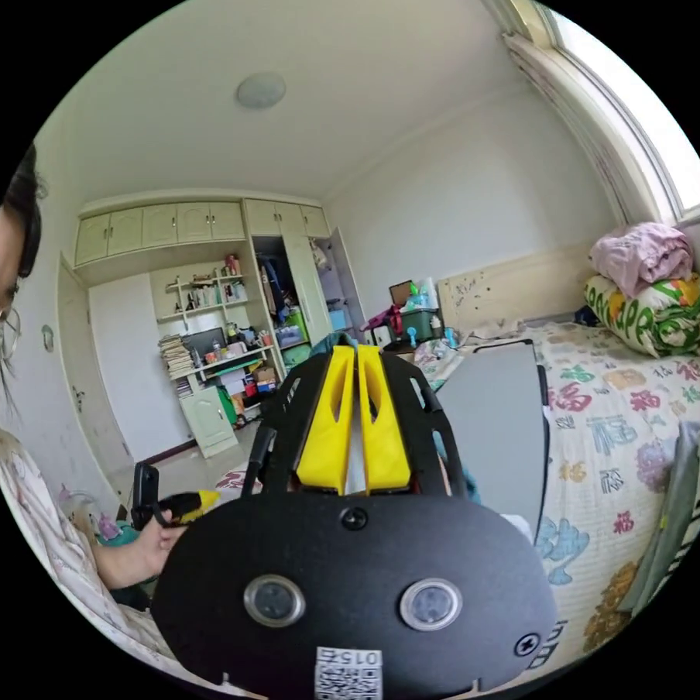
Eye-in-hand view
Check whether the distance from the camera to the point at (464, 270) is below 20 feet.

Yes

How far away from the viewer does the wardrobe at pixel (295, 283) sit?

14.0 feet, roughly.

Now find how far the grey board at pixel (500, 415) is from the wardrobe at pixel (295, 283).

Best guess: 13.8 feet.

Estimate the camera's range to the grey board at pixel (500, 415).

Roughly 2.8 feet from the viewpoint.

